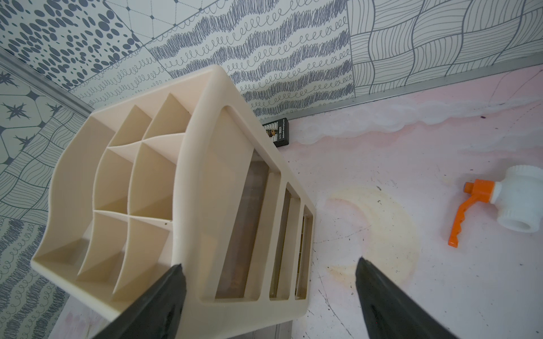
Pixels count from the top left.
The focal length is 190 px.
[INFO] range to the surface at (x=331, y=286) (mm): 285
[INFO] distance between the surface at (x=315, y=40) and the surface at (x=250, y=32) (mm): 125
[INFO] estimated 3D distance, the surface at (x=395, y=257) to the surface at (x=331, y=286) (mm): 100
[INFO] depth order the surface at (x=205, y=250) vs the surface at (x=218, y=33) - farther: surface at (x=218, y=33)
[INFO] Euclidean the surface at (x=218, y=33)–the surface at (x=390, y=37) (mm): 320
[INFO] distance camera to the surface at (x=315, y=40) (mm): 360
[INFO] the surface at (x=250, y=32) depth from viewpoint (mm): 365
